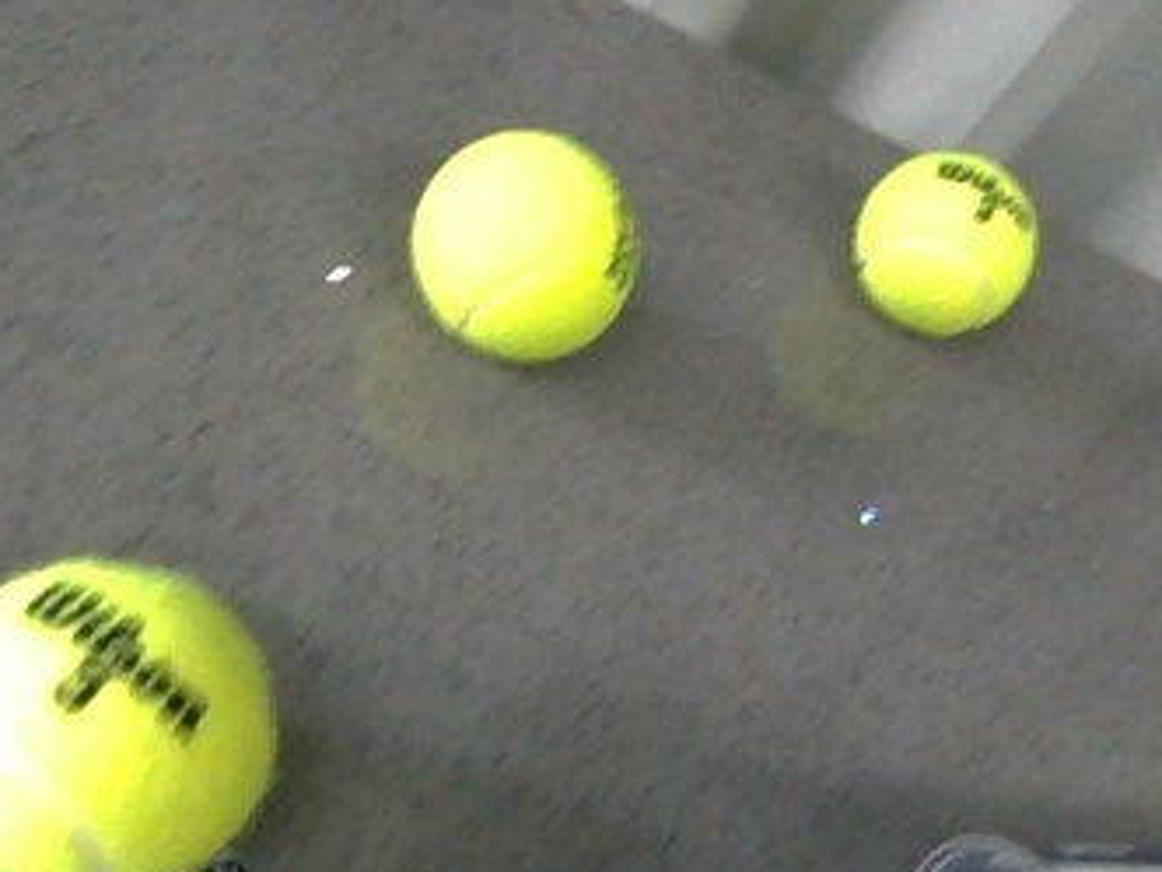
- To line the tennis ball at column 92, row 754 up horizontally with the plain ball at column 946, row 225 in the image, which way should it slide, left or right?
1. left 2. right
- 2
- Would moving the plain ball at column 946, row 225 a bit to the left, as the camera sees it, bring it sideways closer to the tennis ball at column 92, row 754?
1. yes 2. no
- 1
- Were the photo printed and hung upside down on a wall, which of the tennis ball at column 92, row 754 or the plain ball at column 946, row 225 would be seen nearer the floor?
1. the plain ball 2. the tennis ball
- 1
